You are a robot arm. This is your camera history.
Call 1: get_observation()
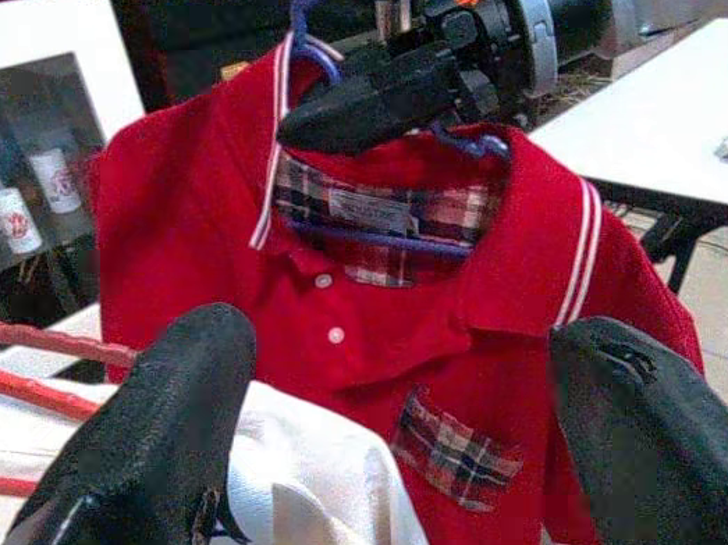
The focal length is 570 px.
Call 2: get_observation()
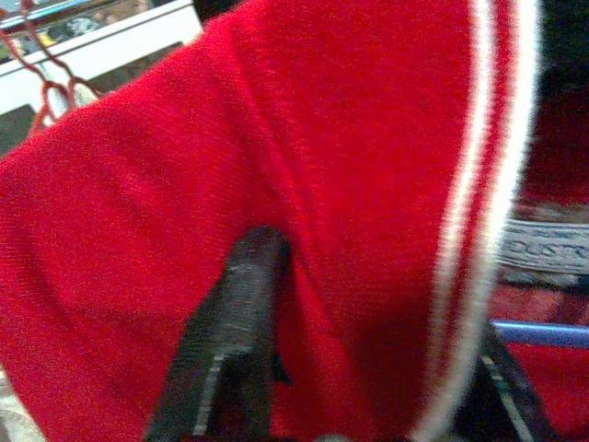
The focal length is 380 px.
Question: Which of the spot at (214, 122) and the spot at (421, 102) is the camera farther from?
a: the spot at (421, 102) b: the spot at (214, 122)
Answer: b

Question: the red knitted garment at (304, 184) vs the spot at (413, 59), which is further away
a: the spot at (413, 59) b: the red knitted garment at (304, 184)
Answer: b

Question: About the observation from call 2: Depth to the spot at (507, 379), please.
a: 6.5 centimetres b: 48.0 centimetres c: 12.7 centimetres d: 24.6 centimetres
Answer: a

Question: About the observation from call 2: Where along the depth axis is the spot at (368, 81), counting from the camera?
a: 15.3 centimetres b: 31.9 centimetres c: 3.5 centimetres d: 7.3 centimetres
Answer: d

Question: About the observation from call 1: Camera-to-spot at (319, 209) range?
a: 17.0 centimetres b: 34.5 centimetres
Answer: b

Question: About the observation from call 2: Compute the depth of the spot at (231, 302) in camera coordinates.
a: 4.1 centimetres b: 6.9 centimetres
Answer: b

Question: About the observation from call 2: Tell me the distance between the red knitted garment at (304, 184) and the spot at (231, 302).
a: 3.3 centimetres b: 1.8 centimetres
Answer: a

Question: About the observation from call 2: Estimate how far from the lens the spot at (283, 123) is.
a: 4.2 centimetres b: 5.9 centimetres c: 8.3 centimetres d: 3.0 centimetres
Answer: c

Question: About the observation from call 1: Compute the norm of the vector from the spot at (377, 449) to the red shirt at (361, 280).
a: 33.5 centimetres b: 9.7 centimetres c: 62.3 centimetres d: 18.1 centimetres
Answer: d

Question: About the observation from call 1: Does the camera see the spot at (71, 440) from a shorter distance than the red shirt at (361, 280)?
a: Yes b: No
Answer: a

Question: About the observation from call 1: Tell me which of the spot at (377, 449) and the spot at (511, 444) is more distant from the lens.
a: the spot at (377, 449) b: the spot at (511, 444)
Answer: b

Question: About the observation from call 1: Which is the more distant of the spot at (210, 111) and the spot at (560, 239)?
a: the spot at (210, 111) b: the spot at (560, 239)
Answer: a

